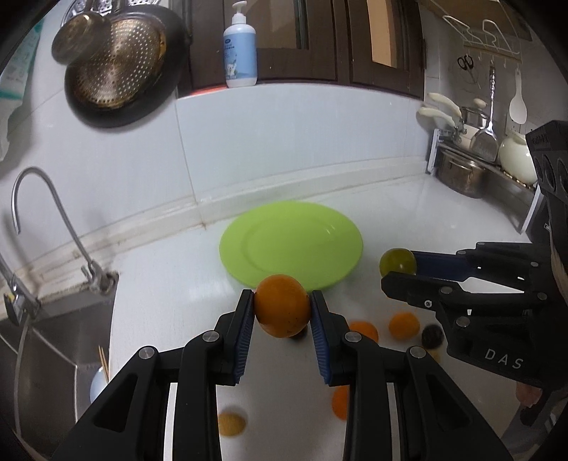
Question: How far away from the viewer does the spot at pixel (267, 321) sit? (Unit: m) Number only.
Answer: 0.101

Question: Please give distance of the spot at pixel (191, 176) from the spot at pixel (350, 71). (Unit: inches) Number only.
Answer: 18.1

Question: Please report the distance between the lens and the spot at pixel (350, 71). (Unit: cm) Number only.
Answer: 40.8

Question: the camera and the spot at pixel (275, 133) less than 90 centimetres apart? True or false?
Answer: true

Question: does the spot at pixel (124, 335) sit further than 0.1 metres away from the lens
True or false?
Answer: true

